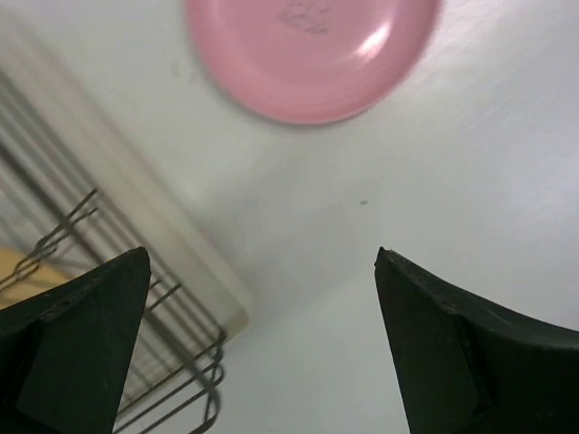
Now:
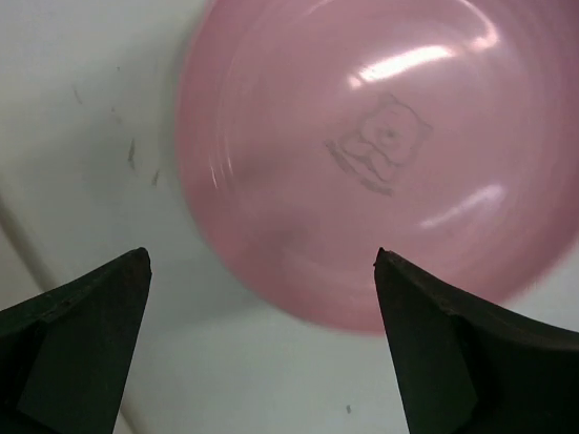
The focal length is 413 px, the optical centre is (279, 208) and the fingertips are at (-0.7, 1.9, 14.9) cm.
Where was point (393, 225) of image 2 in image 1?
[335, 49]
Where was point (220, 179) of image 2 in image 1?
[228, 58]
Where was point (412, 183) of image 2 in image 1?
[336, 19]
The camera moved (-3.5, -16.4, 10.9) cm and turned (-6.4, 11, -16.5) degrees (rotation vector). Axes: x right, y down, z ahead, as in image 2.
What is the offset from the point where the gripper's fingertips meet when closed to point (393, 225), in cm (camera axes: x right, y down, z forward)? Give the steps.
Same point in image 1: (335, 49)
Lens distortion: small
Without the rotation = (335, 49) rotated by (6.4, -11, 16.5) degrees = (308, 10)
Shift in y = 10 − 225 = -215 px
Pixels from centre = 10 − 208 = -198 px
Depth = (focal length × move down − pixels from centre × move ahead) / shift = (413 × (-16.4) − (-198) × 10.9) / (-215) = (-6773.2 − (-2158.2)) / (-215) = -4615 / (-215) = 21.5 cm
Right of the camera = (x − centre x) × depth / focal length = (393 − 279) × 21.5 / 413 = 5.9 cm
Down from the camera = (y − centre y) × depth / focal length = (225 − 208) × 21.5 / 413 = 0.9 cm
From the fingertips = (right, down, depth) − fingertips = (5.9, 0.9, 21.5) − (-0.7, 1.9, 14.9) = (6.6, -1.0, 6.6) cm
Would the fingertips close on that exact spot? no
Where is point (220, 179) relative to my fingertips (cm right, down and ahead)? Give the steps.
Same point in image 1: (228, 58)
Lens distortion: small
Without the rotation = (228, 58) rotated by (6.4, -11, 16.5) degrees = (197, -24)
Shift in y = -24 − 179 = -203 px
Pixels from centre = -24 − 208 = -232 px
Depth = (focal length × move down − pixels from centre × move ahead) / shift = (413 × (-16.4) − (-232) × 10.9) / (-203) = (-6773.2 − (-2528.8)) / (-203) = -4244.4 / (-203) = 20.9 cm
Right of the camera = (x − centre x) × depth / focal length = (220 − 279) × 20.9 / 413 = -3.0 cm
Down from the camera = (y − centre y) × depth / focal length = (179 − 208) × 20.9 / 413 = -1.5 cm
From the fingertips = (right, down, depth) − fingertips = (-3.0, -1.5, 20.9) − (-0.7, 1.9, 14.9) = (-2.3, -3.4, 6.0) cm
Would the fingertips close on that exact spot? no
